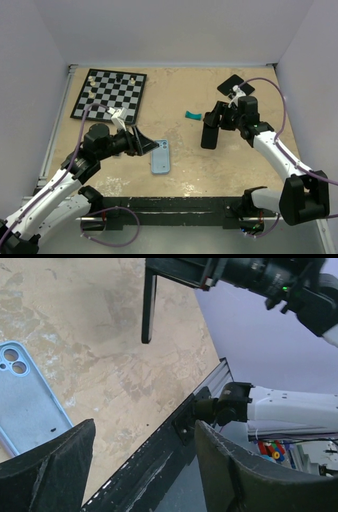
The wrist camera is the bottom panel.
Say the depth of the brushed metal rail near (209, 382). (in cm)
In this image, the depth of the brushed metal rail near (209, 382) is roughly 69.6 cm.
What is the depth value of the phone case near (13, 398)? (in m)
In this image, the depth of the phone case near (13, 398) is roughly 0.261 m.
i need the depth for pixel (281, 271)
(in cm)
Relative to the camera, pixel (281, 271) sits at a depth of 30.1 cm.
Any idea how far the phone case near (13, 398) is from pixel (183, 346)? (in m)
From the phone case near (13, 398) to pixel (183, 346) it is 0.442 m.
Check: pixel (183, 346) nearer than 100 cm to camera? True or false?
true
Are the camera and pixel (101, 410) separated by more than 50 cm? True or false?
false
